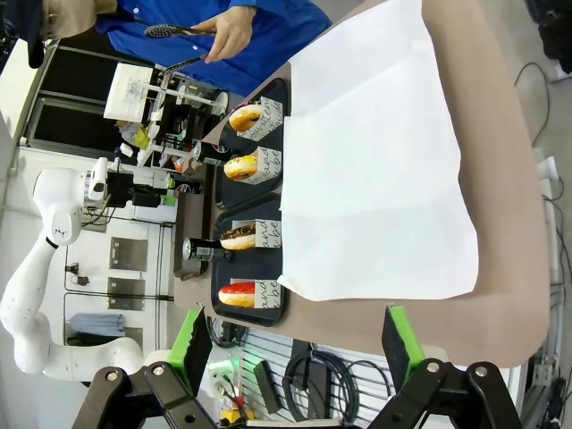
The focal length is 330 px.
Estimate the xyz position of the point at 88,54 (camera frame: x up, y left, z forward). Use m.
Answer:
(1.973, 2.223, 2.945)

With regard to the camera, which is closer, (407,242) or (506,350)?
(506,350)

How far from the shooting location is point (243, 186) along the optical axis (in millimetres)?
734

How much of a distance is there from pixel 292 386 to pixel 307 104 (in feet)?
2.141

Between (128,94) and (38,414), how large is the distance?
124.09 inches

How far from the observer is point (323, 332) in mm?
478

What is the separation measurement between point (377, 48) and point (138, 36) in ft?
1.851

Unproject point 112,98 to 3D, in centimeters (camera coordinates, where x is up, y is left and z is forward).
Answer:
(94.9, 127.4, 210.8)

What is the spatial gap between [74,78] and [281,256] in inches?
144.18

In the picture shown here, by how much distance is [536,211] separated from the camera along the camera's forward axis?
25.1cm

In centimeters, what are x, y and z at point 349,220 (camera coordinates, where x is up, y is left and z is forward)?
(0.6, -9.4, 44.8)

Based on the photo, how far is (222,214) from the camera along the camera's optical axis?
2.612ft

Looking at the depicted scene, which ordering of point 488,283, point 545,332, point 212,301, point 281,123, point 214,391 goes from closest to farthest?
point 545,332, point 488,283, point 281,123, point 212,301, point 214,391

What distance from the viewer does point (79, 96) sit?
9.474 ft

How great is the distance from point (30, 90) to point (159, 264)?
2352 mm

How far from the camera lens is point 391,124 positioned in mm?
399

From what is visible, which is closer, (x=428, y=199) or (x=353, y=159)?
(x=428, y=199)

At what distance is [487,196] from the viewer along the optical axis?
0.299m

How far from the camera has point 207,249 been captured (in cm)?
71.3

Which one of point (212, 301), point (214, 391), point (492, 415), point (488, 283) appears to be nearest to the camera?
point (492, 415)

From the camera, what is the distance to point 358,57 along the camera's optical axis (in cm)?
45.4

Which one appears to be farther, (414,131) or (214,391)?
(214,391)

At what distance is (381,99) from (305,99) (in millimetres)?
170
